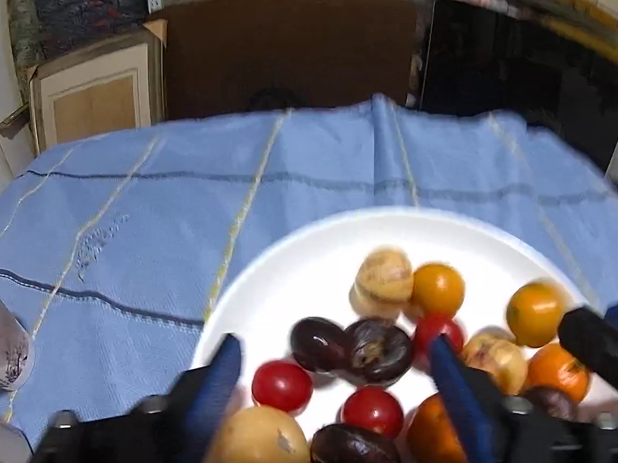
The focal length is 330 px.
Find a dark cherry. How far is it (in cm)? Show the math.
Location: (319, 342)
Edges: (291, 345), (350, 345)
Apparent span = 350 − 291 = 59 px
Real span ≈ 2.9 cm
Depth = focal length × real span / apparent span = 330 × 2.9 / 59 = 16.2 cm
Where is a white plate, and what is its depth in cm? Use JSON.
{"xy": [302, 277], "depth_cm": 20.1}
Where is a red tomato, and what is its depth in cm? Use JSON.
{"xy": [373, 410], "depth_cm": 13.5}
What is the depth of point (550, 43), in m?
0.771
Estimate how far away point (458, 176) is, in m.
0.326
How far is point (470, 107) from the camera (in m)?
0.980
